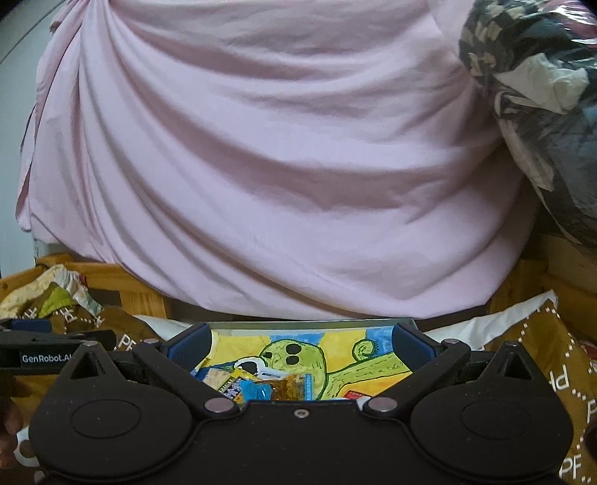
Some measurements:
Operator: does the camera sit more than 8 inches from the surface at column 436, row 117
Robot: yes
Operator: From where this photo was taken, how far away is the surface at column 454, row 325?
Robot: around 15.0 inches
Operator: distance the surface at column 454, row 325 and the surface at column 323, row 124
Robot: around 15.2 inches
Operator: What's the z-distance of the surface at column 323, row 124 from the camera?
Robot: around 16.5 inches
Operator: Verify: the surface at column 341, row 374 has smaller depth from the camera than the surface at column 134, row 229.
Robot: yes
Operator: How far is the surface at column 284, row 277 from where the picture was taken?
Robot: around 16.0 inches
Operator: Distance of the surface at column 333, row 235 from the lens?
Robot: around 17.0 inches
